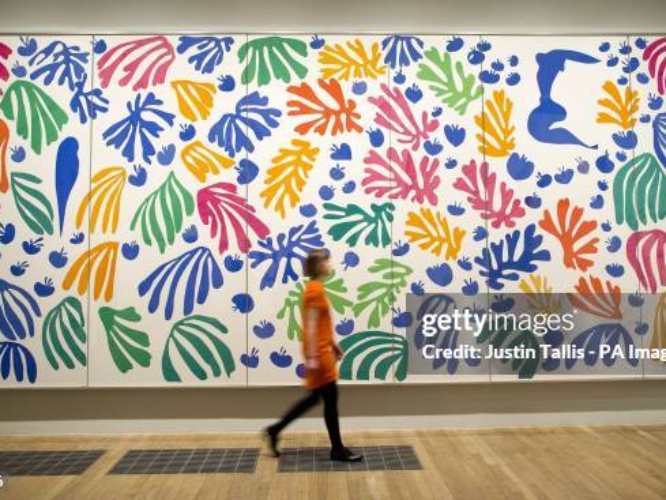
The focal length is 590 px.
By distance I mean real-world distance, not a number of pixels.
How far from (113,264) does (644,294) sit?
13.5 ft

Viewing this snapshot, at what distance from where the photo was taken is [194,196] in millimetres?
4528

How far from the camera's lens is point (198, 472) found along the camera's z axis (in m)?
3.62

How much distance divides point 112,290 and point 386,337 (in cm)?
212

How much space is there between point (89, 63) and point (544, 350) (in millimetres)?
4182

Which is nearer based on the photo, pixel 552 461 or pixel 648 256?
pixel 552 461

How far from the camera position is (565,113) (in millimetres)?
4674

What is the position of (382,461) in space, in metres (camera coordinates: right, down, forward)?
(0.31, 1.35, 3.77)

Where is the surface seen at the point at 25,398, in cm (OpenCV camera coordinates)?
(-233, 113, 446)

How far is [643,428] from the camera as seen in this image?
4485mm

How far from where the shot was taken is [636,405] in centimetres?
463

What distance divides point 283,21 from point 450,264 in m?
2.34

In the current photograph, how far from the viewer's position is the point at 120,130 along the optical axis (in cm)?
454

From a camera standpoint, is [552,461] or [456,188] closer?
[552,461]

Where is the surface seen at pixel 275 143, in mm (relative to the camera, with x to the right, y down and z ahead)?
(-443, -823, 4565)

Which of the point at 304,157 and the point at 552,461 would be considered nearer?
the point at 552,461

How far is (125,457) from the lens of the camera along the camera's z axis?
393 centimetres

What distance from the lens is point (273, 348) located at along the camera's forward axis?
4.49m

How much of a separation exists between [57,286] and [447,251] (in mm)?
2984

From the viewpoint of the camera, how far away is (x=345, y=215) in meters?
4.55

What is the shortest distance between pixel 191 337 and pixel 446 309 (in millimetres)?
1959
